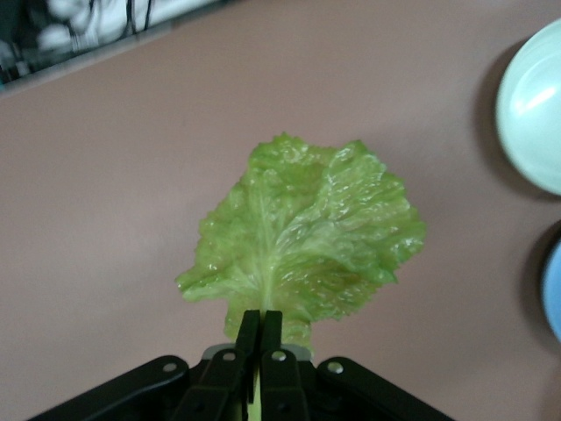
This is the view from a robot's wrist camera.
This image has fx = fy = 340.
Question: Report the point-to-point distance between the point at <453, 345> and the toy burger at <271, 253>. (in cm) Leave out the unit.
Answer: can't see any toy burger

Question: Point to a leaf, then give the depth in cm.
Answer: <307, 237>, 18 cm

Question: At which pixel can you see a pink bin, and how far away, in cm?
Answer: not in the image

